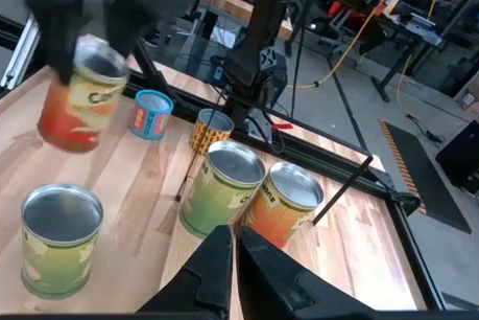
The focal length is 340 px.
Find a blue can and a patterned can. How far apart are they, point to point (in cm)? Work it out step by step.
Blue can: pixel (152, 113), depth ≈ 53.9 cm
Patterned can: pixel (212, 130), depth ≈ 56.1 cm
Offset in the image plane ≈ 9.7 cm
Depth offset = 56.1 − 53.9 = 2.2 cm
Distance = √(offset in the image plane² + depth offset²) = √(9.7² + 2.2²) = 9.9 cm
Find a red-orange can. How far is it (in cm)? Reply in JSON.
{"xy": [86, 92], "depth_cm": 31.8}
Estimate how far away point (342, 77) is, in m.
4.101
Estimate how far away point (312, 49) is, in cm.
415.6
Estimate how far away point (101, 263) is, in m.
0.380
